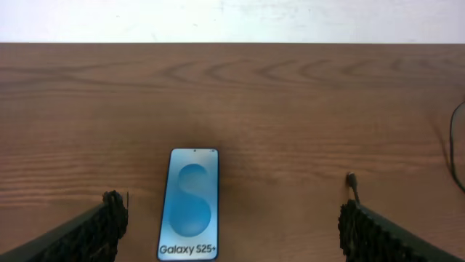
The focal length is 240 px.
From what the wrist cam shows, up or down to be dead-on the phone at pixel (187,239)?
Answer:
down
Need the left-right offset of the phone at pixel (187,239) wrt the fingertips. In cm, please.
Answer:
5.8 left
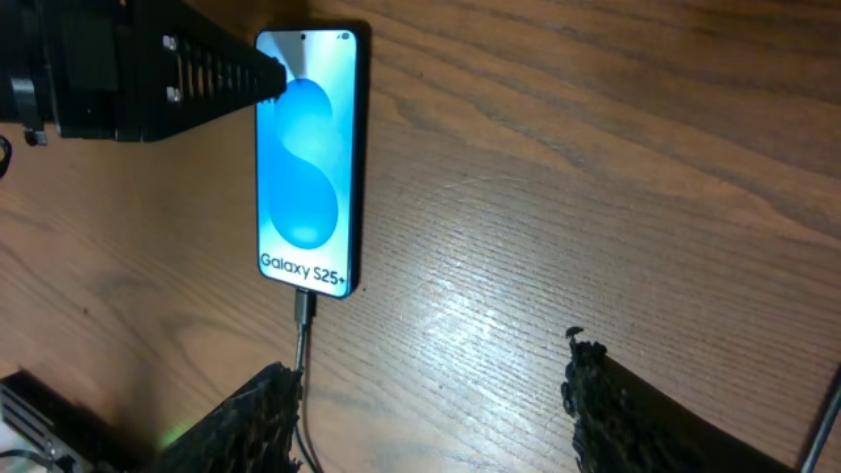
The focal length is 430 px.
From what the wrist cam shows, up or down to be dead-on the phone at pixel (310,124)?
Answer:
up
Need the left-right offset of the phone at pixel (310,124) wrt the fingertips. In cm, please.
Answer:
6.2 left
